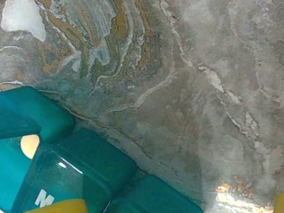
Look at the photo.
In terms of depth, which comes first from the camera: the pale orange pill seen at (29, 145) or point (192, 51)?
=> point (192, 51)
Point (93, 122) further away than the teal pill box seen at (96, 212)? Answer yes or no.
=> yes
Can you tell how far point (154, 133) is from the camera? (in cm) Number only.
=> 10.7
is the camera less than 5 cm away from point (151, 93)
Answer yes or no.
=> no
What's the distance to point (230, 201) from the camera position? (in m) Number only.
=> 0.101
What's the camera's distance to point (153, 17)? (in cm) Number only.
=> 9.7
